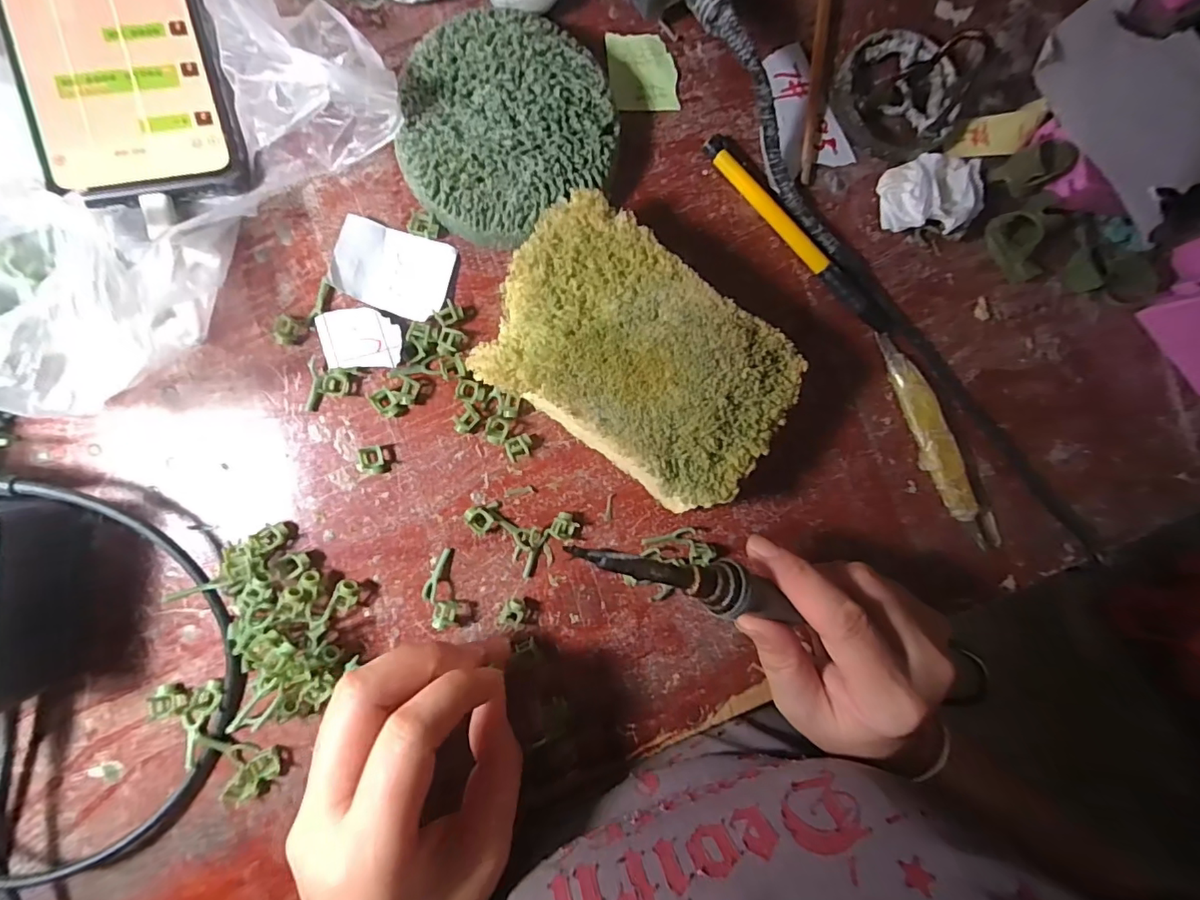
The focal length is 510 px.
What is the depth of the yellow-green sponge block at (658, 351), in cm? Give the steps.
Opposite edges: (509, 265), (770, 444)
Physical span ≈ 15.0 cm
Apparent span = sqrt((770 - 509)^2 + (444 - 265)^2) = 316 px
Distance = focal length * physical span / apparent span = 510 * 15.0 / 316 = 24.2 cm
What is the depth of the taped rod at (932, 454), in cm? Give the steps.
Opposite edges: (881, 333), (983, 548)
Physical span ≈ 13.1 cm
Apparent span = sqrt((983 - 881)^2 + (548 - 333)^2) = 238 px
Distance = focal length * physical span / apparent span = 510 * 13.1 / 238 = 28.1 cm
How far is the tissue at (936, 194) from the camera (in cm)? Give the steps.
Opposite edges: (875, 192), (983, 192)
Physical span ≈ 5.8 cm
Apparent span = 983 - 875 = 108 px
Distance = focal length * physical span / apparent span = 510 * 5.8 / 108 = 27.4 cm
